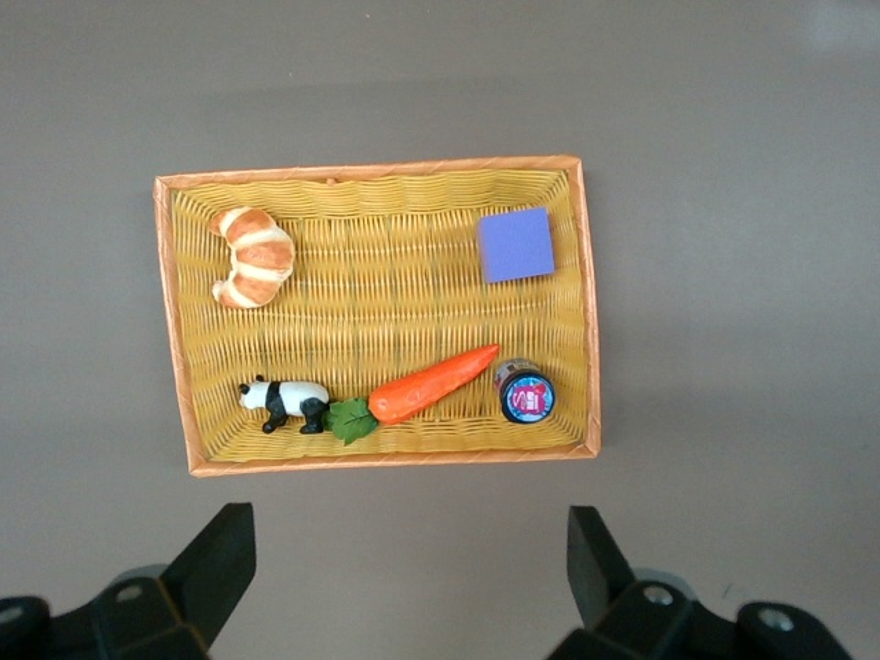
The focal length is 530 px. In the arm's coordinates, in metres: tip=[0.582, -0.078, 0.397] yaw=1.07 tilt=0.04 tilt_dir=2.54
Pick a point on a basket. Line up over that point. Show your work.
Basket: pixel (387, 296)
Where the gripper would land: (433, 382)
Error right in the image ≈ -0.046 m
Error up in the image ≈ 0.086 m
Image right, in the arm's axes = (cos(yaw), sin(yaw)) = (cos(1.07), sin(1.07)) = (0.480, 0.877)
Image up, in the arm's axes = (-sin(yaw), cos(yaw)) = (-0.877, 0.480)
Move = error right × image right + error up × image up = -0.046 × (0.480, 0.877) + 0.086 × (-0.877, 0.480) = (-0.098, 0.001) m
Target = tip + move = (0.582, -0.078) + (-0.098, 0.001) = (0.484, -0.077) m
Length of the move = √((-0.098)² + 0.001²) = 0.098 m
Lined up before the move (within 0.02 m)? 0.098 ≥ 0.02, so no
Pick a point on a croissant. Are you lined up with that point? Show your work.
Croissant: pixel (261, 246)
Where the gripper would land: (433, 382)
Error right in the image ≈ -0.156 m
Error up in the image ≈ 0.133 m
Image right, in the arm's axes = (cos(yaw), sin(yaw)) = (cos(1.07), sin(1.07)) = (0.480, 0.877)
Image up, in the arm's axes = (-sin(yaw), cos(yaw)) = (-0.877, 0.480)
Move = error right × image right + error up × image up = -0.156 × (0.480, 0.877) + 0.133 × (-0.877, 0.480) = (-0.192, -0.073) m
Target = tip + move = (0.582, -0.078) + (-0.192, -0.073) = (0.390, -0.151) m
Length of the move = √((-0.192)² + (-0.073)²) = 0.205 m
Lined up (within 0.02 m)? 0.205 ≥ 0.02, so no
